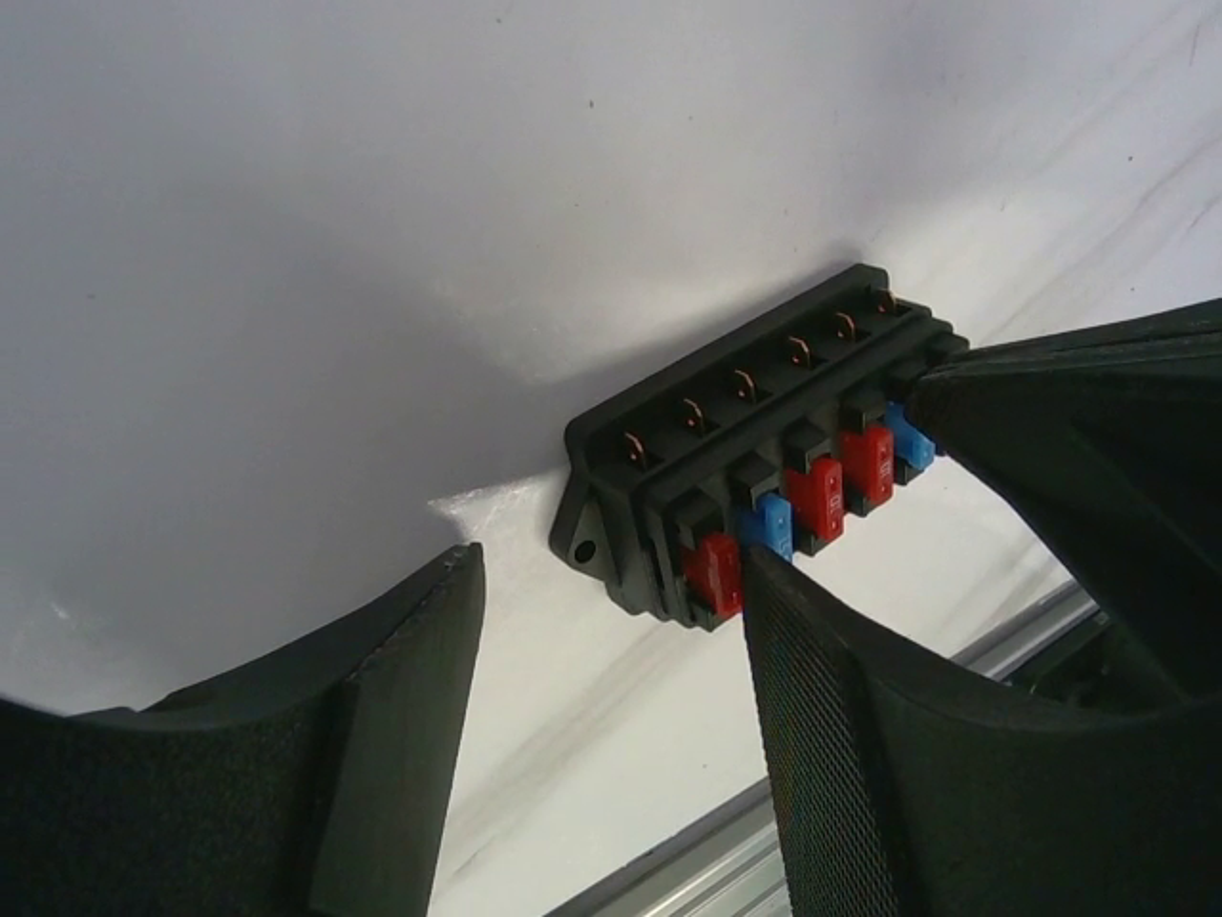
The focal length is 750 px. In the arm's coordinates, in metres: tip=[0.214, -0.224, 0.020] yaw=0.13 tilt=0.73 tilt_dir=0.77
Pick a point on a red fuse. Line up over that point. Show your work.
Red fuse: at (711, 568)
Spot straight below the gripper: (562, 537)
Gap right in the image: about 0.016 m
Gap up in the image: about 0.003 m
Image right, in the arm's axes = (cos(yaw), sin(yaw)) = (cos(0.13), sin(0.13)) = (0.992, 0.130)
Image up, in the arm's axes = (-sin(yaw), cos(yaw)) = (-0.130, 0.992)
Move = gap right * image right + gap up * image up = 0.016 * (0.992, 0.130) + 0.003 * (-0.130, 0.992) = (0.015, 0.005) m
Goal = tip + move = (0.214, -0.224) + (0.015, 0.005) = (0.229, -0.219) m
Length of the move = sqrt(0.015^2 + 0.005^2) = 0.016 m
Already lined up (within 0.02 m)? 0.016 < 0.02, so yes
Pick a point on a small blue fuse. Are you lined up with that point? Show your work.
Small blue fuse: at (766, 526)
Spot straight below the gripper: (562, 537)
Gap right in the image: about 0.027 m
Gap up in the image: about 0.009 m
Image right, in the arm's axes = (cos(yaw), sin(yaw)) = (cos(0.13), sin(0.13)) = (0.992, 0.130)
Image up, in the arm's axes = (-sin(yaw), cos(yaw)) = (-0.130, 0.992)
Move = gap right * image right + gap up * image up = 0.027 * (0.992, 0.130) + 0.009 * (-0.130, 0.992) = (0.026, 0.012) m
Goal = tip + move = (0.214, -0.224) + (0.026, 0.012) = (0.240, -0.212) m
Length of the move = sqrt(0.026^2 + 0.012^2) = 0.029 m
Lined up (within 0.02 m)? 0.029 >= 0.02, so no
